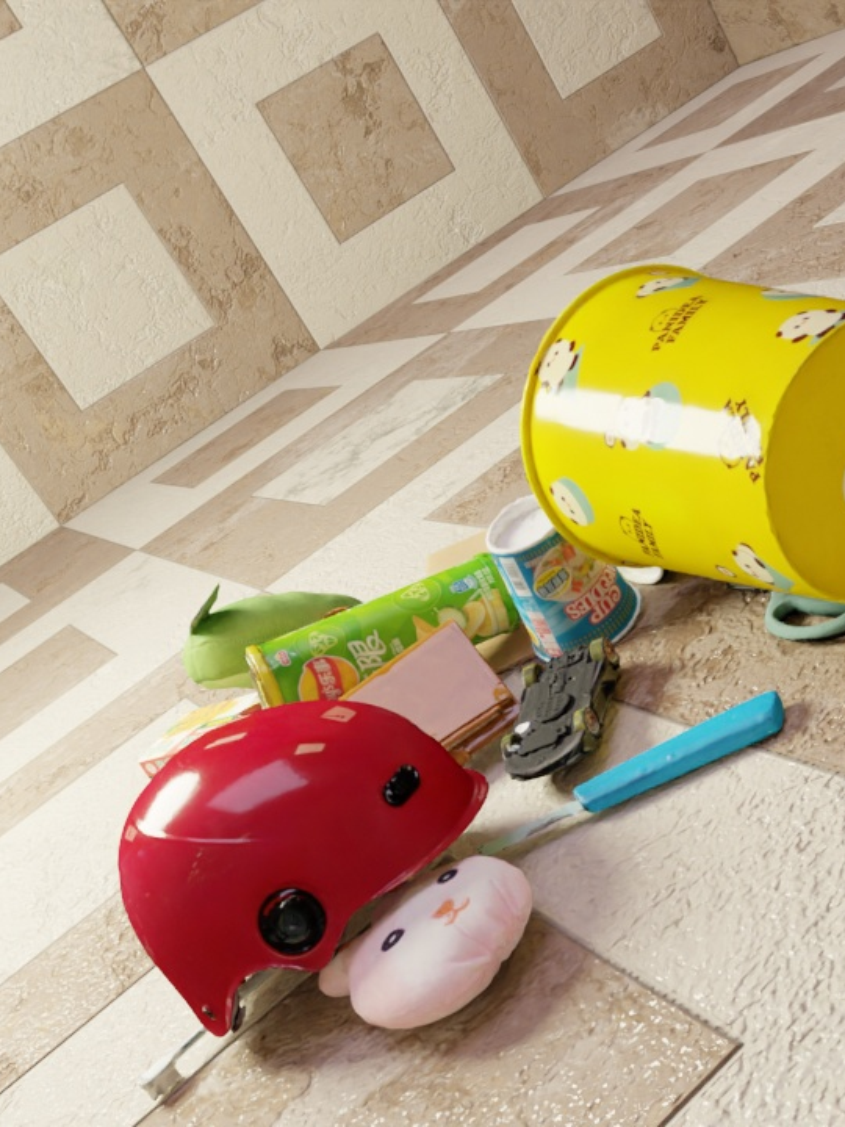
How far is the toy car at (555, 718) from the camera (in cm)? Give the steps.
Edges: (609, 640), (510, 777)
True span ~ 11.8 cm
Span in the image = sqrt((609 - 510)**2 + (777 - 640)**2) = 169 px
Focal length ~ 1440 px
Depth = focal length * true span / span in the image = 1440 * 11.8 / 169 = 100.5 cm
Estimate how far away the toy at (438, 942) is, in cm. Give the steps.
Edges: (359, 1017), (522, 870)
True span ~ 12.9 cm
Span in the image = sqrt((522 - 359)**2 + (1017 - 870)**2) = 219 px
Depth = focal length * true span / span in the image = 1440 * 12.9 / 219 = 84.8 cm
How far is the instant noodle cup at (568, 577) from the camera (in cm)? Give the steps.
Edges: (527, 496), (594, 640)
True span ~ 12.4 cm
Span in the image = sqrt((594 - 527)**2 + (640 - 496)**2) = 159 px
Depth = focal length * true span / span in the image = 1440 * 12.4 / 159 = 112.3 cm
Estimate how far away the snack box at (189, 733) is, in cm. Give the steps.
Edges: (139, 767), (254, 693)
True span ~ 12.8 cm
Span in the image = sqrt((254 - 139)**2 + (767 - 693)**2) = 137 px
Depth = focal length * true span / span in the image = 1440 * 12.8 / 137 = 134.5 cm
